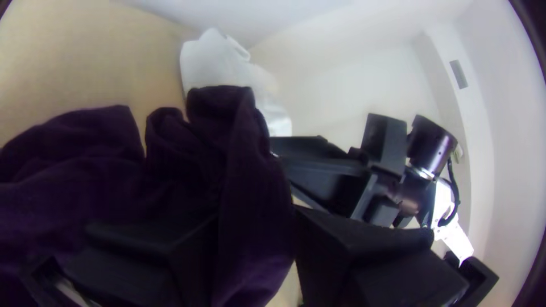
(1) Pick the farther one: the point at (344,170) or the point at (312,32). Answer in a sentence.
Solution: The point at (312,32) is the more distant one.
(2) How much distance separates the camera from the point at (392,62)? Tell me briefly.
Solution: 120 centimetres.
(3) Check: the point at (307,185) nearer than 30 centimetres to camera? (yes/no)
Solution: Yes.
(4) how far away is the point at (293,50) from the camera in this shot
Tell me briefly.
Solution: Looks like 95 centimetres.
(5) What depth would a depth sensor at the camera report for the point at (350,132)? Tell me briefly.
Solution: 154 centimetres or so.
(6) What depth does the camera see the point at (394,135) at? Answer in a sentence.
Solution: It's roughly 16 centimetres from the lens.
